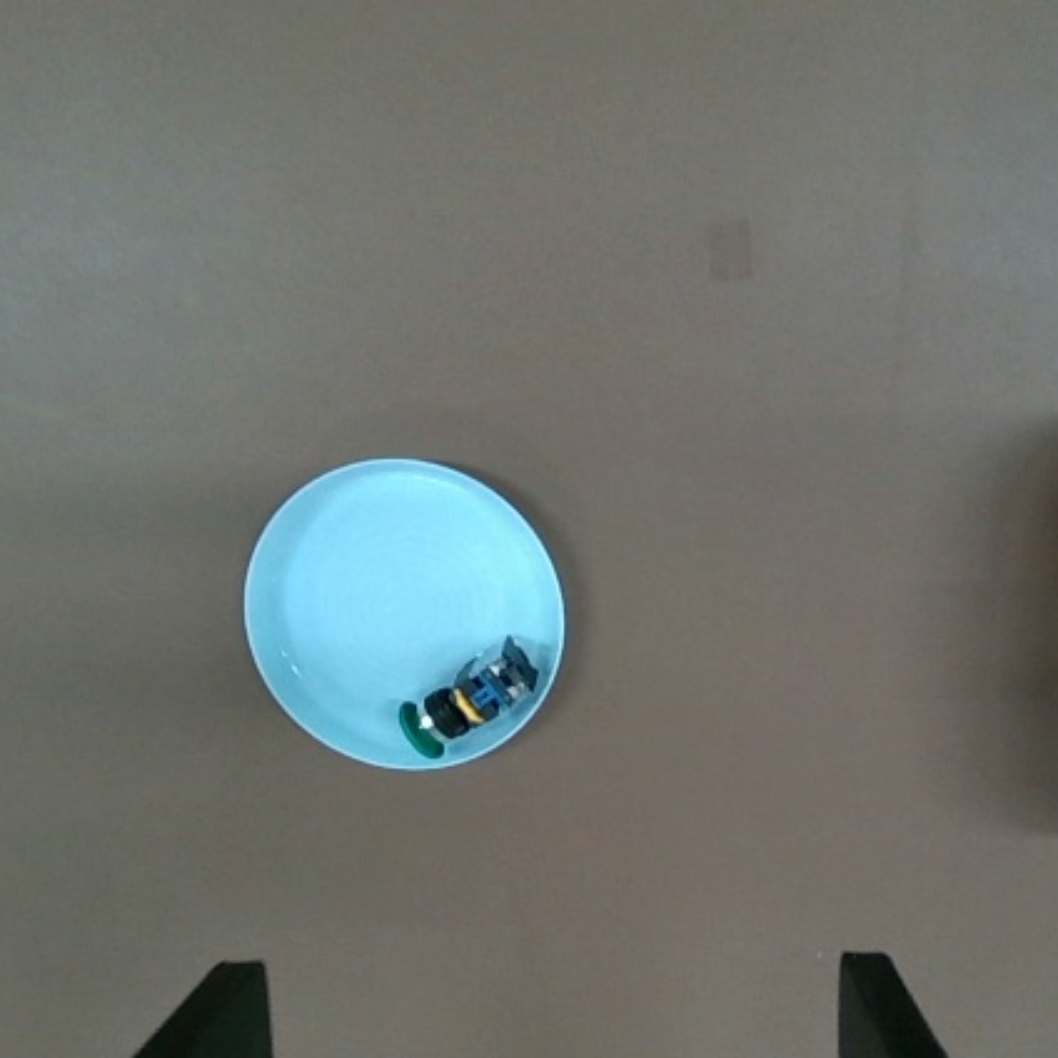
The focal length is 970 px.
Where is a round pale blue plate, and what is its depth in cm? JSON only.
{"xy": [395, 567], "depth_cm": 56.4}
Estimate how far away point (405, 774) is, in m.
0.599
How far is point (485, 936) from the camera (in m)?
0.627
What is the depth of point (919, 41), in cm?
48.5
